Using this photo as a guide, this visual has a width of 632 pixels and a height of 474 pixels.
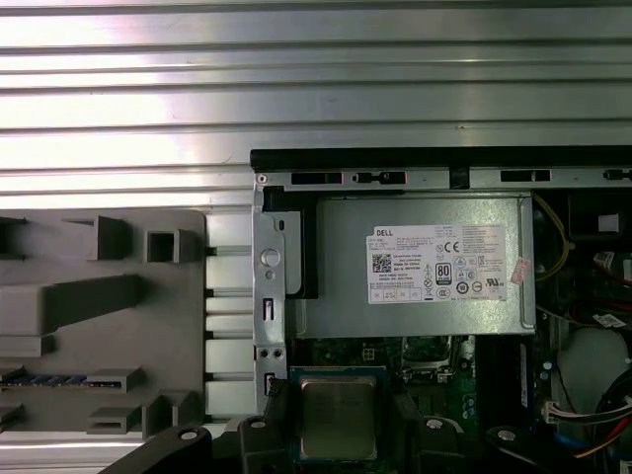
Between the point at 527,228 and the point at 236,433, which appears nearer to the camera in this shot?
the point at 236,433

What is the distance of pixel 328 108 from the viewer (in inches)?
14.91

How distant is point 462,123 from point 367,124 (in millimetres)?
92

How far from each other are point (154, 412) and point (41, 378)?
11.6 centimetres

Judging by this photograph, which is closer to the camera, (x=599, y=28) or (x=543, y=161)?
(x=543, y=161)

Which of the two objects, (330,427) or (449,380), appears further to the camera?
(449,380)

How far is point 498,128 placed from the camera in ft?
1.24

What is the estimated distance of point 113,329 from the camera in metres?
0.37

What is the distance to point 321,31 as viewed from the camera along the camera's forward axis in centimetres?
38.1

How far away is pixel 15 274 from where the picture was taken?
0.37m

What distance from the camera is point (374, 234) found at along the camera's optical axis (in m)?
0.22

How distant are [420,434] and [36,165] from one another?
1.400 ft

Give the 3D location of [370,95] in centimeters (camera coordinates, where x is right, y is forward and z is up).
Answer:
(5.5, 37.9, 14.4)

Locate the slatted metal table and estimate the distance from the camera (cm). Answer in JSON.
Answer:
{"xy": [327, 59], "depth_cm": 38.0}

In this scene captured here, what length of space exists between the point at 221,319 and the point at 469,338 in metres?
0.23

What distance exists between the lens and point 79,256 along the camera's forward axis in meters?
0.37

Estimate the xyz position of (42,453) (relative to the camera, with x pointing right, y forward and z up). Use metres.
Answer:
(-0.258, 0.367, -0.199)

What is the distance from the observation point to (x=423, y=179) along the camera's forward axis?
0.21m
